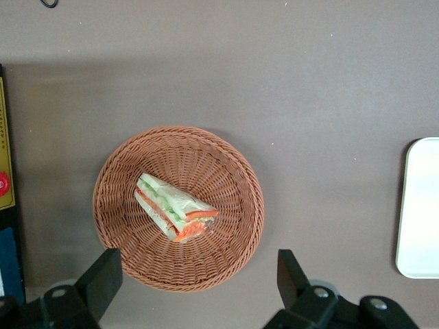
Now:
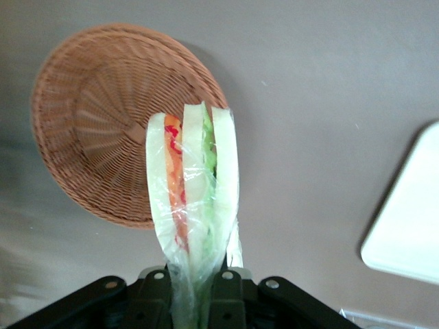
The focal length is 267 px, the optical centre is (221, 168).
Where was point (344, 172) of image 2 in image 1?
[357, 197]
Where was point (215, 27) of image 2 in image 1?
[225, 112]
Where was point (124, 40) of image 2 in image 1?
[162, 138]
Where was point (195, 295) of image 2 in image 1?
moved
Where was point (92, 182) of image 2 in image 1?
[146, 258]
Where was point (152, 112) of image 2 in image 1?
[189, 186]
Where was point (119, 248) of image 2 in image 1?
[176, 318]
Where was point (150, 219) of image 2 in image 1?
[204, 279]
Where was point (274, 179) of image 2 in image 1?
[301, 218]
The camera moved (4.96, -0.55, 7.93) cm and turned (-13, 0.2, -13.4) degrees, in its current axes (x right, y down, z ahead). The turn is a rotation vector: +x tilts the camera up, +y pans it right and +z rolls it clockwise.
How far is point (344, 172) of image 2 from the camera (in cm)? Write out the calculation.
In image 1: (357, 197)
Lens distortion: small
With the camera's turn undone = (357, 197) rotated by (13, -0.2, 13.4) degrees = (351, 167)
Parallax in x = 351 − 344 = 7 px, too small to triangulate
Estimated depth ≈ 41.7 cm
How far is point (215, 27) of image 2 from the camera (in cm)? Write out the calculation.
In image 1: (225, 112)
Lens distortion: small
With the camera's turn undone = (225, 112) rotated by (13, -0.2, 13.4) degrees = (246, 48)
Parallax in x = 246 − 215 = 31 px
Pixels from centre = 246 − 221 = 25 px
Depth = (focal length × move right − pixels from centre × move ahead) / parallax = (267 × 4.96 − 25 × 7.93) / 31 = (1324.32 − 198.25) / 31 = 1126.07 / 31 = 36.3 cm
